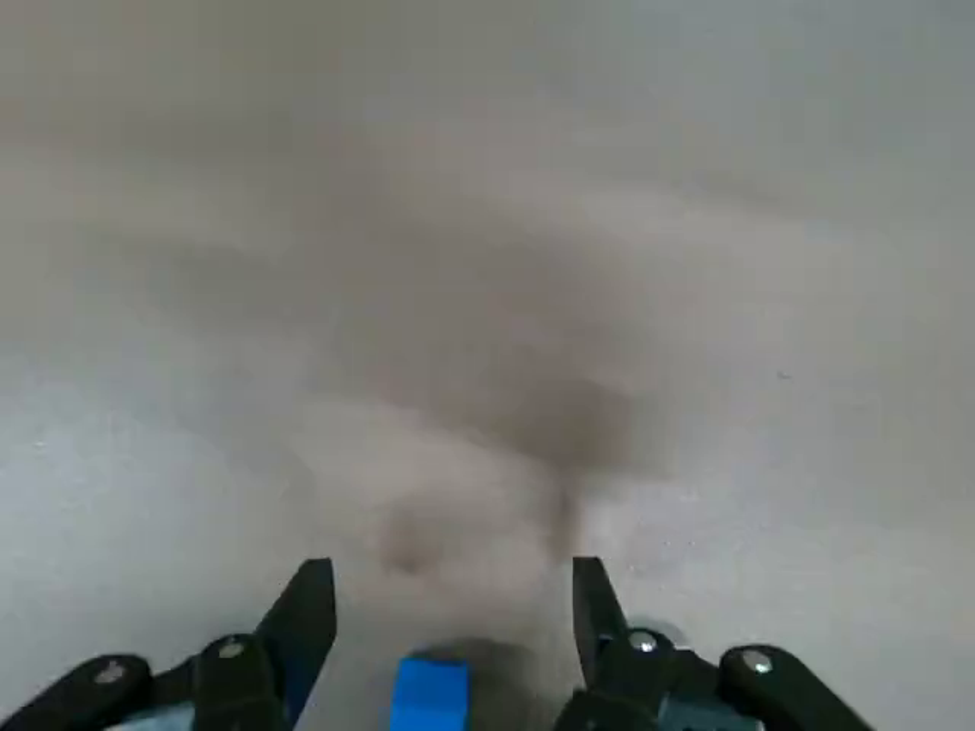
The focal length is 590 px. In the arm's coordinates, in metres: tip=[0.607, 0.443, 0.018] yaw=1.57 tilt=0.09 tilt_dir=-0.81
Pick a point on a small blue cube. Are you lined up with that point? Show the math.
Small blue cube: at (431, 692)
Going straight down, the gripper lands at: (461, 557)
Error right in the image ≈ -0.007 m
Error up in the image ≈ -0.031 m
Image right, in the arm's axes = (cos(yaw), sin(yaw)) = (cos(1.57), sin(1.57)) = (0.001, 1.000)
Image up, in the arm's axes = (-sin(yaw), cos(yaw)) = (-1.000, 0.001)
Move = error right * image right + error up * image up = -0.007 * (0.001, 1.000) + (-0.031) * (-1.000, 0.001) = (0.031, -0.007) m
Goal = tip + move = (0.607, 0.443) + (0.031, -0.007) = (0.638, 0.436) m
Length of the move = sqrt(0.031^2 + (-0.007)^2) = 0.032 m
Lined up (within 0.02 m)? 0.032 >= 0.02, so no
